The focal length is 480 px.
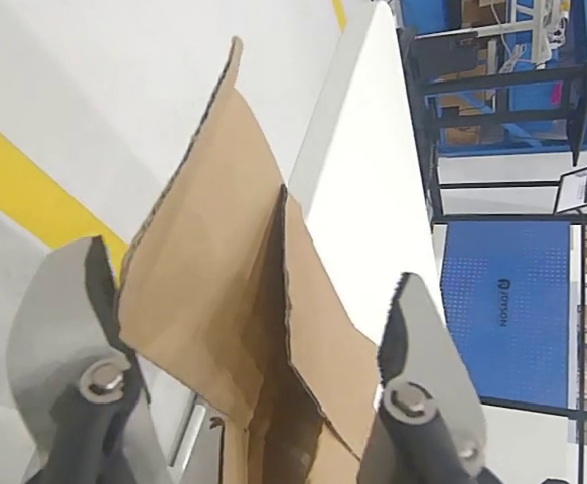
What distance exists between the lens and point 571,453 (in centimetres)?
295.1

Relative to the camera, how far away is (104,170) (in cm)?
89.2

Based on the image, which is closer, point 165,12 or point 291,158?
point 165,12

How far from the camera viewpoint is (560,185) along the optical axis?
3132 mm

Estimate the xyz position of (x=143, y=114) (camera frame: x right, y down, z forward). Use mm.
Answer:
(-307, -261, 992)

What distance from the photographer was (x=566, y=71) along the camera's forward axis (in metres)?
2.357

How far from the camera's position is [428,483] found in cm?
7.1

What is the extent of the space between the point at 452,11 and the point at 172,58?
8.451 feet

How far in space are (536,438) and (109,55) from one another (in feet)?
10.831

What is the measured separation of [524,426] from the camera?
313.5 cm

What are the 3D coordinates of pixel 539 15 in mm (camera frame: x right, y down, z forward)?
(1224, -1128, 2511)

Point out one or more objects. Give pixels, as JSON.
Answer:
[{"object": "carton", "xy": [237, 267]}]

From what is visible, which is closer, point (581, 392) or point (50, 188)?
point (50, 188)

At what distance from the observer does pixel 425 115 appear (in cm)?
278.2

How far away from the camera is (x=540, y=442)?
119.53 inches

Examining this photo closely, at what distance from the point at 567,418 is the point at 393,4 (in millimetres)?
2759

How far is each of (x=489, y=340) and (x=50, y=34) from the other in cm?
349.0

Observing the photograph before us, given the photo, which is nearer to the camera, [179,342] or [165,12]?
[179,342]
